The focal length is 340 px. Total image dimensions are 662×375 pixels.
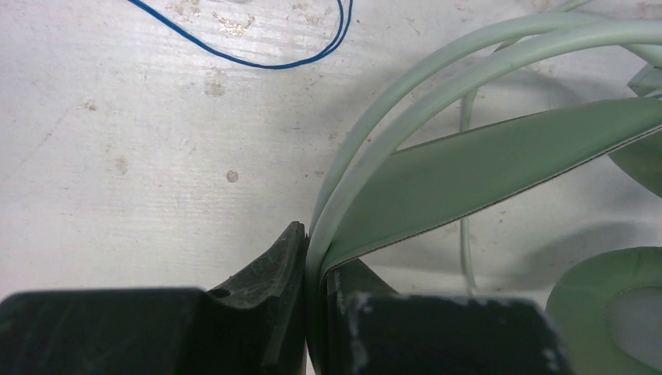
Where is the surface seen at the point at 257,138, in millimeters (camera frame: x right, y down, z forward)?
(-39, -29, 183)

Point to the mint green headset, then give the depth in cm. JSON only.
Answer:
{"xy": [484, 165], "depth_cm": 10.6}

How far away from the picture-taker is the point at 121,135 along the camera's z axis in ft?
0.57

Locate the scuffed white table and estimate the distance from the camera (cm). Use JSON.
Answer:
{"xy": [117, 156], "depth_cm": 17.8}

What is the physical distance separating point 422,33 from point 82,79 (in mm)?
173

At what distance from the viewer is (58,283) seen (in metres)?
0.20

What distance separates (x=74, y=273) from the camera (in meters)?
0.20

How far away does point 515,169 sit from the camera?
102 mm

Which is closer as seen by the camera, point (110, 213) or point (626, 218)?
point (110, 213)

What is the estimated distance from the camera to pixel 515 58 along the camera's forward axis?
0.09 meters

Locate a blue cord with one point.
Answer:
(272, 67)

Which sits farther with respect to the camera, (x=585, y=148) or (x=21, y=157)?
(x=21, y=157)

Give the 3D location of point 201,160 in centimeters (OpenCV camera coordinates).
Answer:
(-6.9, -1.7, 18.3)

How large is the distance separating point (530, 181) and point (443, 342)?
0.279 ft

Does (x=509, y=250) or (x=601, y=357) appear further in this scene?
(x=509, y=250)

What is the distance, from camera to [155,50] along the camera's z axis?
0.17 meters

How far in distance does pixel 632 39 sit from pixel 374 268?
0.530ft

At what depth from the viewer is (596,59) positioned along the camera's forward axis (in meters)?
0.19

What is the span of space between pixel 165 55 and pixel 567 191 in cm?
24.5

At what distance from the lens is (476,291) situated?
8.98 inches
